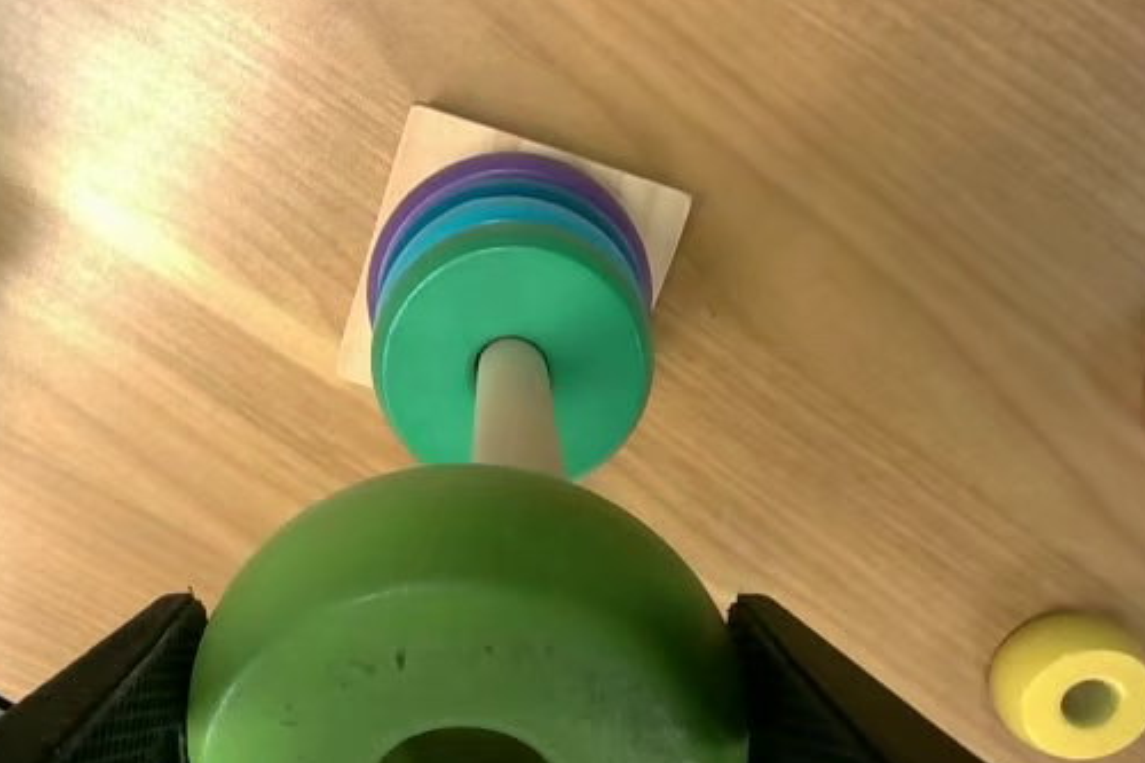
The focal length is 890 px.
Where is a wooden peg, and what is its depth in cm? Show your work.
Pixel: (516, 420)
Edges: (475, 408), (553, 408)
Apparent span = 553 - 475 = 78 px
Actual span ≈ 1.3 cm
Distance = focal length × actual span / apparent span = 890 × 1.3 / 78 = 14.8 cm
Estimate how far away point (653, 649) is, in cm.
7.4
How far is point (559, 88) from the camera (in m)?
0.261
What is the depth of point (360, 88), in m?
0.263
